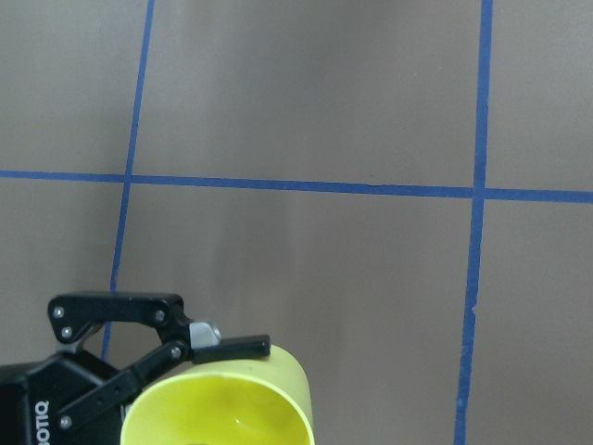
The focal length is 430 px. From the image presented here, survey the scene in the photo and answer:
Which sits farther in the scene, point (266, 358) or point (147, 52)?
point (147, 52)

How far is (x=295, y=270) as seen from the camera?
1.421 feet

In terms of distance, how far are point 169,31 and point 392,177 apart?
13.02 inches

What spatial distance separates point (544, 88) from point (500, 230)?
0.130 meters

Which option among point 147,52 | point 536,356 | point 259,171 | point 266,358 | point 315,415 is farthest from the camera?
point 147,52

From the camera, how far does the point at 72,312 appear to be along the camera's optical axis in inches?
9.09

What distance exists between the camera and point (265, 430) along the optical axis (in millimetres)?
229

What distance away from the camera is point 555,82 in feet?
1.219

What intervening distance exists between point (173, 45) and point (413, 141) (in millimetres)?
313

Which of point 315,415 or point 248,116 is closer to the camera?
point 315,415

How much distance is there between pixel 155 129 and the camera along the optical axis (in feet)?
1.679

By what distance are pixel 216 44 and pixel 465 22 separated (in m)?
0.269

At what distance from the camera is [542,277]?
1.178ft

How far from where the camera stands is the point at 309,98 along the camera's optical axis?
1.471ft

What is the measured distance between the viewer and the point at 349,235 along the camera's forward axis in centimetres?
41.8

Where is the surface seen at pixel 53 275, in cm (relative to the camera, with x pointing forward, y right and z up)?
(54.2, -30.9, -7.0)

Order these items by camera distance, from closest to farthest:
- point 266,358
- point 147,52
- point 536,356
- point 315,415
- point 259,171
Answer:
1. point 266,358
2. point 536,356
3. point 315,415
4. point 259,171
5. point 147,52

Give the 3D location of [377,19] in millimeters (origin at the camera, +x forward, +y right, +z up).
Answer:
(432, 82, 204)

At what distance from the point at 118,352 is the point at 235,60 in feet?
1.188

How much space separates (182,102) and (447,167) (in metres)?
0.307

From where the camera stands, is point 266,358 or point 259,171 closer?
point 266,358

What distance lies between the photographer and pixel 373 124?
42.2 cm

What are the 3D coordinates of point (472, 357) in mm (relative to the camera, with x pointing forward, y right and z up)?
(370, 152, -118)
